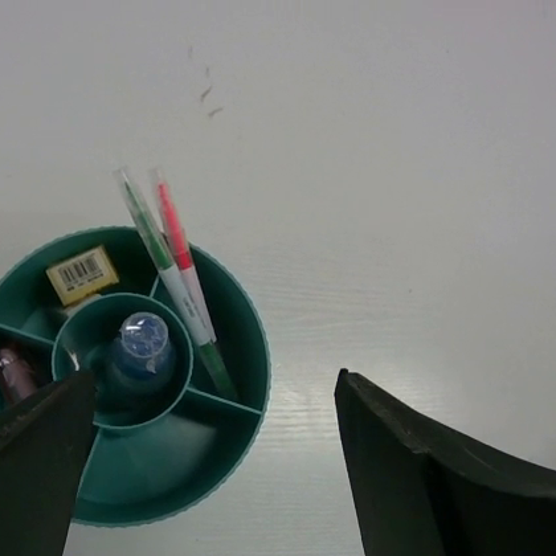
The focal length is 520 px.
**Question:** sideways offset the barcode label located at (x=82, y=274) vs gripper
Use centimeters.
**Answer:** Laterally, the barcode label located at (x=82, y=274) lies away from the gripper tips by 7.7 centimeters to the left.

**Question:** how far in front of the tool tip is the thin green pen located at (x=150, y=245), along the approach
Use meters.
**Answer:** Looking down the gripper's axis, the fingertips are behind the thin green pen located at (x=150, y=245) by 0.117 meters.

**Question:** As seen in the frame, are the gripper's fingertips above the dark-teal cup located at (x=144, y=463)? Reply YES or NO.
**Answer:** YES.

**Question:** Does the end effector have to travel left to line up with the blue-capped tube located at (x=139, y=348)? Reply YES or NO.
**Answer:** YES.

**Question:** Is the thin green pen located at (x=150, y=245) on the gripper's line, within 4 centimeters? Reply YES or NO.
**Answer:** NO.

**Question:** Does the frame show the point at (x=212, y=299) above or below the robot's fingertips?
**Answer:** The point at (x=212, y=299) appears above the robot's fingertips in the frame.

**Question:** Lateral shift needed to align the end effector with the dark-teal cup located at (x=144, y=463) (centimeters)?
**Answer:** Relative to the jaws, the side-to-side position of the dark-teal cup located at (x=144, y=463) is 4.9 centimeters to the left.

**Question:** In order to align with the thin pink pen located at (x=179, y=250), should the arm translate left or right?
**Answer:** From the hand's current position, the thin pink pen located at (x=179, y=250) is to the left.

